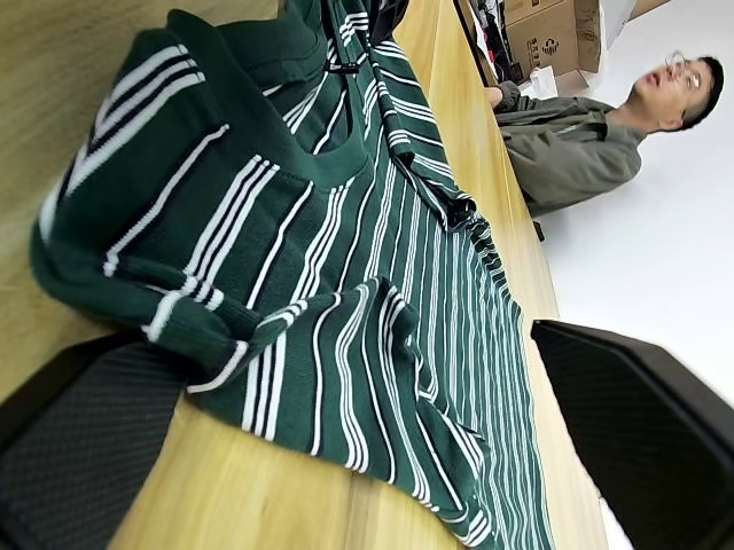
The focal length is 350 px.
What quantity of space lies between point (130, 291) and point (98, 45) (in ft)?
0.249

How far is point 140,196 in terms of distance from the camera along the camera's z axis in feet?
0.280

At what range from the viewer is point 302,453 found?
117mm

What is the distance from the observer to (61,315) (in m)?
0.075

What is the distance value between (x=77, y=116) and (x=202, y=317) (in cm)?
6.1

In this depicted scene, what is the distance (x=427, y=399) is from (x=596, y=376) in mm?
126

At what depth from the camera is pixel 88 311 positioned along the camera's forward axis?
77 millimetres

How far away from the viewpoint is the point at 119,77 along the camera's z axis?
8.7cm

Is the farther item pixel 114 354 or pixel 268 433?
pixel 268 433

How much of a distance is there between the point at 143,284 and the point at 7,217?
29 millimetres

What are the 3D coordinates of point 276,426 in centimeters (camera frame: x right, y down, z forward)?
(-2.8, 4.0, 10.7)

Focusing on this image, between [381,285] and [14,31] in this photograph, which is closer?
[14,31]

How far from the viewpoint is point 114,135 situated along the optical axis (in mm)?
83

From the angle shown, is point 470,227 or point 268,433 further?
point 470,227

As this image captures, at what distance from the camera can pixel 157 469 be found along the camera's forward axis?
82 millimetres

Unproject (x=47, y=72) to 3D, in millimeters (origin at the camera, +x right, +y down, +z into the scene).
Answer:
(-80, -56, 85)

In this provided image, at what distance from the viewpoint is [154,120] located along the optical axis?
0.297ft
